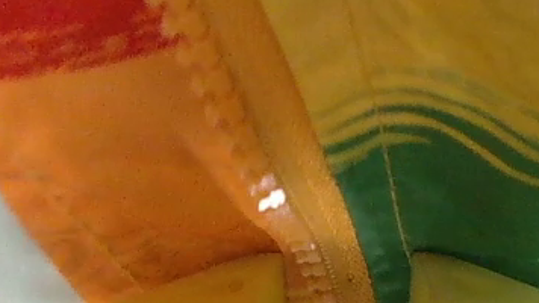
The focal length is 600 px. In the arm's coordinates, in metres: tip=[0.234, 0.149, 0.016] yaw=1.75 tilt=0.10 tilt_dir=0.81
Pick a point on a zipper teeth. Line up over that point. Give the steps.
Zipper teeth: pixel (208, 70)
Where the gripper would land: (349, 282)
Offset right in the image ≈ -0.015 m
Offset up in the image ≈ 0.046 m
Image right, in the arm's axes = (cos(yaw), sin(yaw)) = (cos(1.75), sin(1.75)) = (-0.178, 0.984)
Image up, in the arm's axes = (-sin(yaw), cos(yaw)) = (-0.984, -0.178)
Move = offset right · image right + offset up · image up = -0.015 · (-0.178, 0.984) + 0.046 · (-0.984, -0.178) = (-0.043, -0.023) m
Goal = tip + move = (0.234, 0.149) + (-0.043, -0.023) = (0.191, 0.126) m
Distance to move = √((-0.043)² + (-0.023)²) = 0.049 m
Lined up before moving (within 0.02 m)? 0.049 ≥ 0.02, so no
